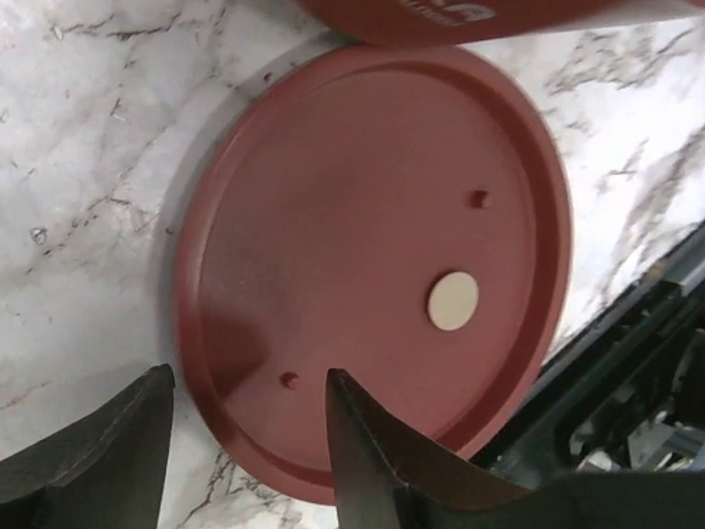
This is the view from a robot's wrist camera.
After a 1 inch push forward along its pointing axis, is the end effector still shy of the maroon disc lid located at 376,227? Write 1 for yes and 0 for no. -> 1
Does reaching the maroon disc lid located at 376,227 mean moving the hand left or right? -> I'm going with right.
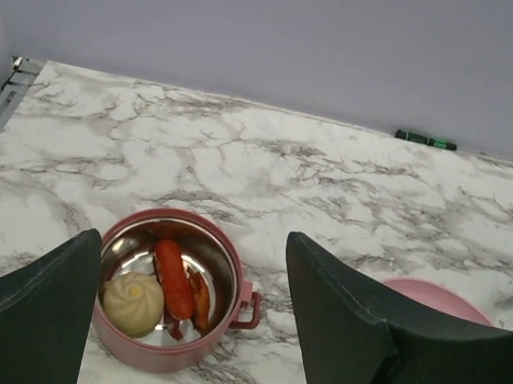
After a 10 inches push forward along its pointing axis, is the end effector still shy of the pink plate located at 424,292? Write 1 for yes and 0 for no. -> 0
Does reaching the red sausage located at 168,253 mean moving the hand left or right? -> I'm going with left.
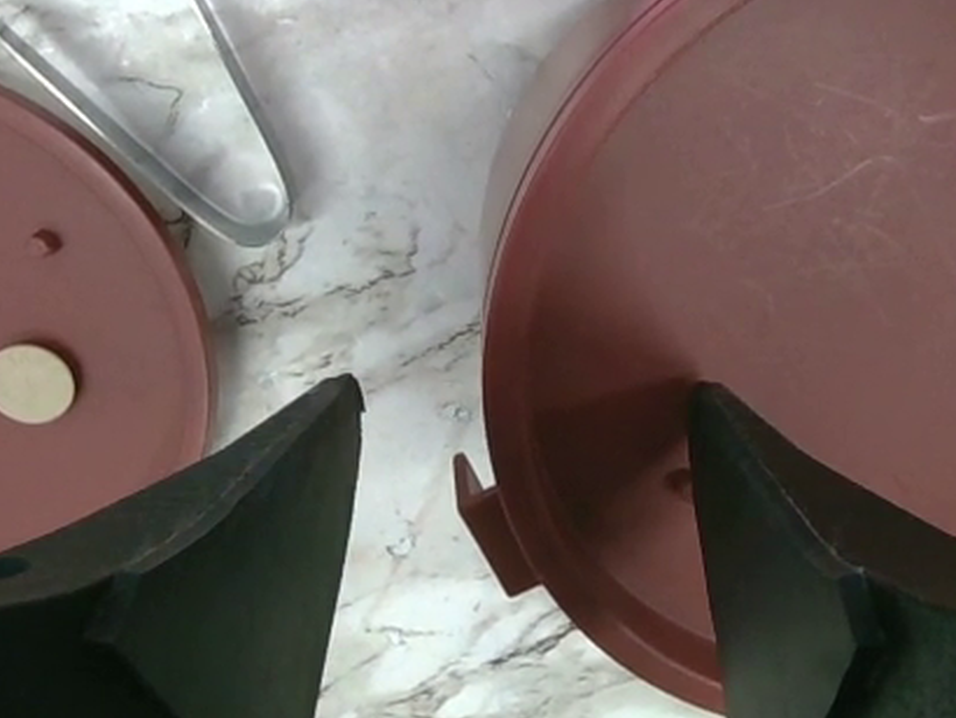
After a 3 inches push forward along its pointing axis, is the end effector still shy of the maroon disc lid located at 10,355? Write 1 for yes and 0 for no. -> 0
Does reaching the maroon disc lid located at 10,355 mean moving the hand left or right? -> I'm going with left.
